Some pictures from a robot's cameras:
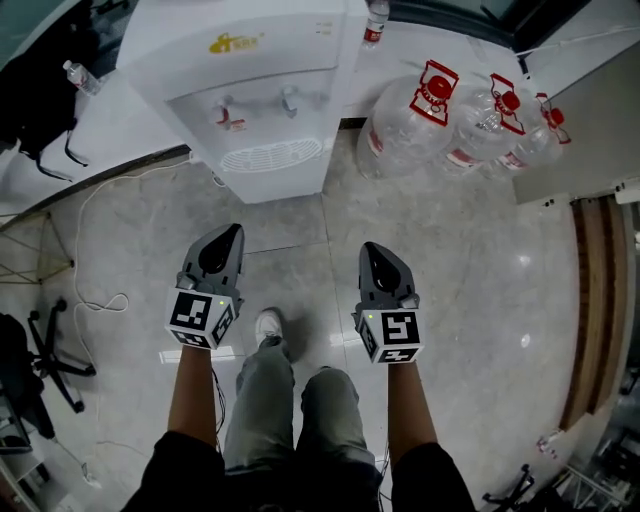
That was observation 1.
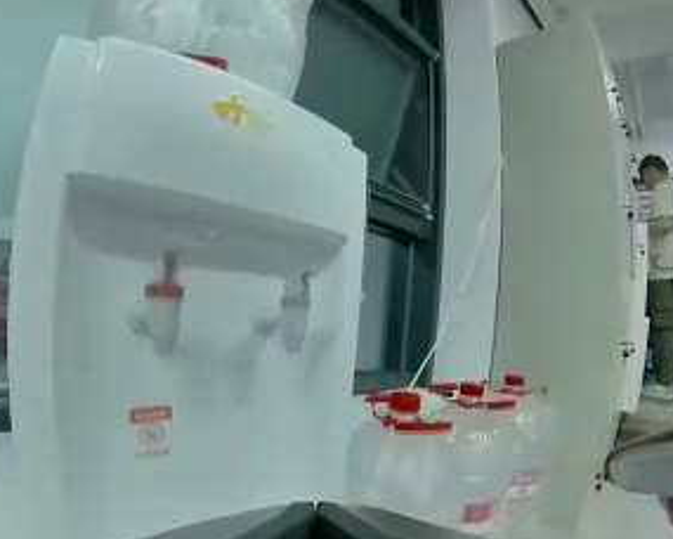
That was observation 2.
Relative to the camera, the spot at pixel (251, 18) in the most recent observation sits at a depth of 32 centimeters.
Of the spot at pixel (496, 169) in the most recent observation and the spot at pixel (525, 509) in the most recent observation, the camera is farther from the spot at pixel (496, 169) in the most recent observation.
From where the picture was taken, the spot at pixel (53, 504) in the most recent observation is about 16 centimeters away.
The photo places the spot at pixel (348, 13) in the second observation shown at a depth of 130 centimeters.
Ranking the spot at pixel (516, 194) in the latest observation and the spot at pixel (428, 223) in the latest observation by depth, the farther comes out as the spot at pixel (428, 223) in the latest observation.
